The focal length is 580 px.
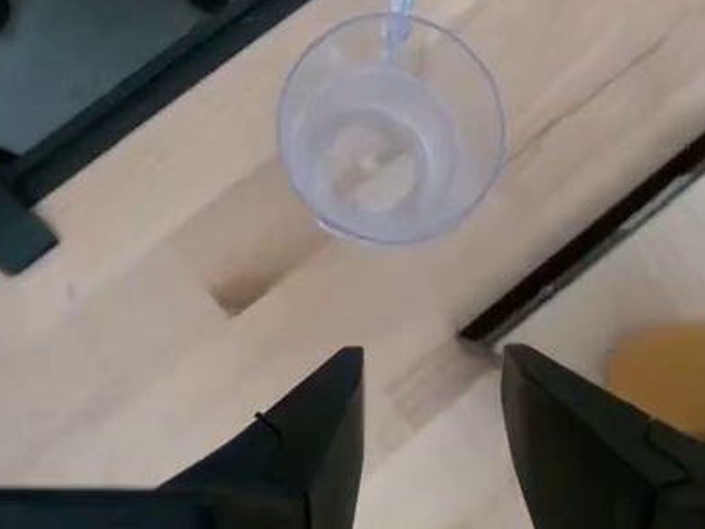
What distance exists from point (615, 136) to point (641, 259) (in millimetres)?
77

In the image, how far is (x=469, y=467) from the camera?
0.882 feet

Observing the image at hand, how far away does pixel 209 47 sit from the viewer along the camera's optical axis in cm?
26.1

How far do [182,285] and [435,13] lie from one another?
0.17 metres

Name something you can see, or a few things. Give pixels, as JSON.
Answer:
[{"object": "glass", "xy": [390, 125]}]

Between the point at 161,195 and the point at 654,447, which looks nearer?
the point at 654,447

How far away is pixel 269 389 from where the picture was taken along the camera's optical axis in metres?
0.26

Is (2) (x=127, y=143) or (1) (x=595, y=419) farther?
(2) (x=127, y=143)

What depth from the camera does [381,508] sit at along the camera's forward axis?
266 millimetres

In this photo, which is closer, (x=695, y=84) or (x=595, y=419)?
(x=595, y=419)

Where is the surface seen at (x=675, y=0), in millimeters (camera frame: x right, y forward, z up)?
(159, 277, 130)

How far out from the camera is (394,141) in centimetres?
26.5

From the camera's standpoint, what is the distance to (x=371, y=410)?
10.48 inches

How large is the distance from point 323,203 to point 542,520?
0.20 meters

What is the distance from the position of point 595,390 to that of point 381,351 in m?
0.19

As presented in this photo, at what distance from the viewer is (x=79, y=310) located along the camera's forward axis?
259 mm

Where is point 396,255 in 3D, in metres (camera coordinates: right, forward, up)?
(0.020, 0.268, 0.004)

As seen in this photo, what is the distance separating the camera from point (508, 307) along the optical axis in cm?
26.1
